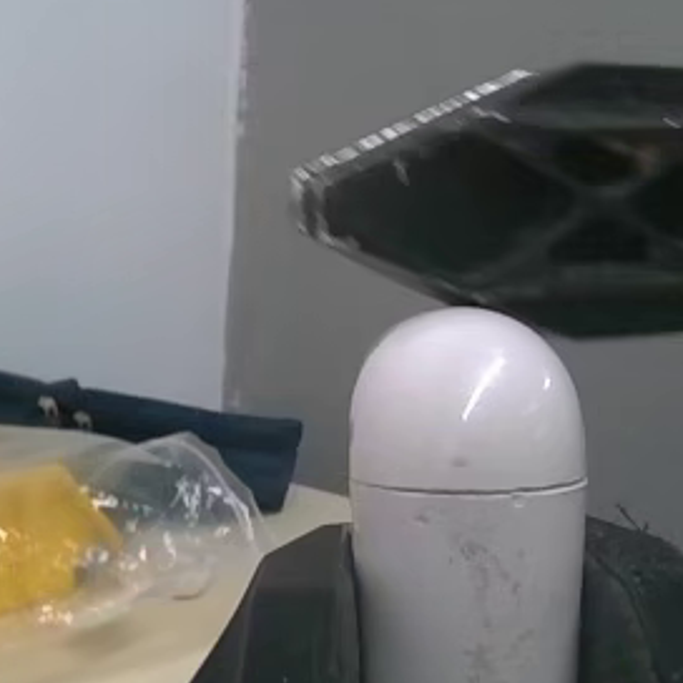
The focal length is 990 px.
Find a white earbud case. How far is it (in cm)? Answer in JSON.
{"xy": [465, 523], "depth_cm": 7.8}
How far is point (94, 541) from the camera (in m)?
0.479
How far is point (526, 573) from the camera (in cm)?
7.9
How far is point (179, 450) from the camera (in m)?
0.480
